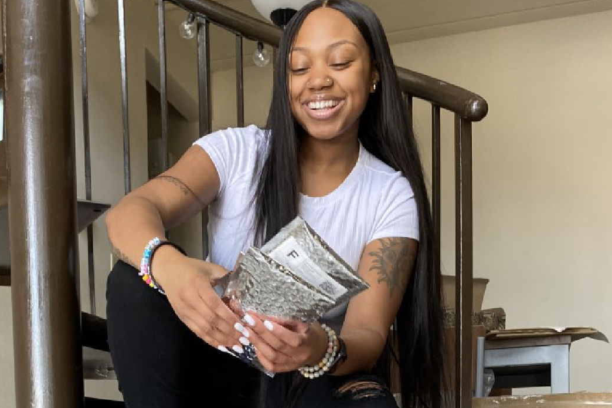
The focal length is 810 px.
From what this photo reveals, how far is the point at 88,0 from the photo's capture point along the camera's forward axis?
3.55 meters

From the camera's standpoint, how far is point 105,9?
3839 millimetres

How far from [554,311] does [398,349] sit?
3.89 m

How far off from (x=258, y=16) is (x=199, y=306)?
14.4 feet

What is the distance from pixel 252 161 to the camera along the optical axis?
4.77ft

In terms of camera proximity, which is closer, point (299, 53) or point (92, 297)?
point (299, 53)

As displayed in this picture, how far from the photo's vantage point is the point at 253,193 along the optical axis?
142 centimetres

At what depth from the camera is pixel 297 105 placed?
1.44 metres

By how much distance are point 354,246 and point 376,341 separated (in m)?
0.21

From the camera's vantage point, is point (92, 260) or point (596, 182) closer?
point (92, 260)

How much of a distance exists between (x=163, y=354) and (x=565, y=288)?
172 inches

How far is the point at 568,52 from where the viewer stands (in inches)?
203

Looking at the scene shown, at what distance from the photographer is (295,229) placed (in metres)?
0.85

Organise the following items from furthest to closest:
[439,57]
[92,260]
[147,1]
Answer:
[439,57]
[147,1]
[92,260]

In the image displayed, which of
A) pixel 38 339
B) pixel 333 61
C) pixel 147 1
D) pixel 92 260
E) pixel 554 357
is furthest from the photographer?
pixel 147 1

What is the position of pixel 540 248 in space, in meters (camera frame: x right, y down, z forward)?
(1.49, 0.28, 5.14)

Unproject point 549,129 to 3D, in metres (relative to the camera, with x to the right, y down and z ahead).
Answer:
(1.55, -0.47, 5.17)

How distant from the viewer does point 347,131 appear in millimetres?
1483

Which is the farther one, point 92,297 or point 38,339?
point 92,297

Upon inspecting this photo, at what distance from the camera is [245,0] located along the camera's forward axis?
480 centimetres

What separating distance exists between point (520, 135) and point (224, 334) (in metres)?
4.53

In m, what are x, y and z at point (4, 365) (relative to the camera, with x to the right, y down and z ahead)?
(-1.00, 0.53, 2.68)

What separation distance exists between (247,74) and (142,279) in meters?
4.86
